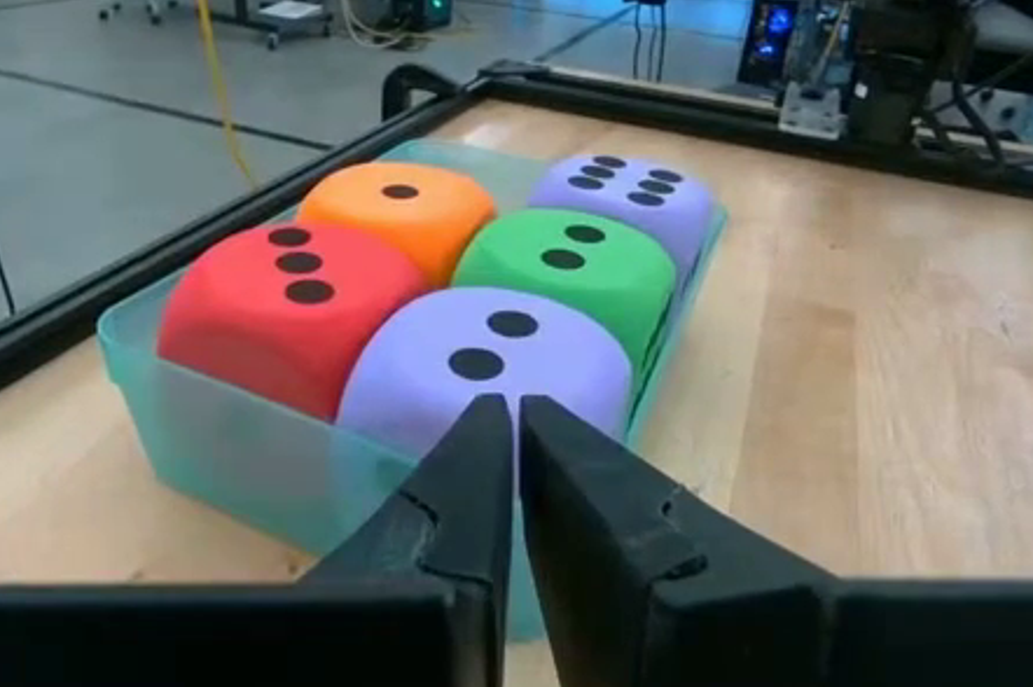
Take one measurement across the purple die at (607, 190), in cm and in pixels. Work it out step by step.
True span ≈ 7.9 cm
Edges: (553, 164), (703, 236)
Apparent span = √((703 − 553)² + (236 − 164)²) = 166 px
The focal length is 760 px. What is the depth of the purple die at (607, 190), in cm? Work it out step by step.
Depth = focal length × true span ÷ apparent span = 760 × 7.9 ÷ 166 = 36.2 cm
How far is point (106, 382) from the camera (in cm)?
34.4
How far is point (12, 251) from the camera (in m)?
2.244
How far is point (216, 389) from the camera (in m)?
0.244
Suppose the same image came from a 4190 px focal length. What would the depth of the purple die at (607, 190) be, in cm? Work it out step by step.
Depth = focal length × true span ÷ apparent span = 4190 × 7.9 ÷ 166 = 199.4 cm
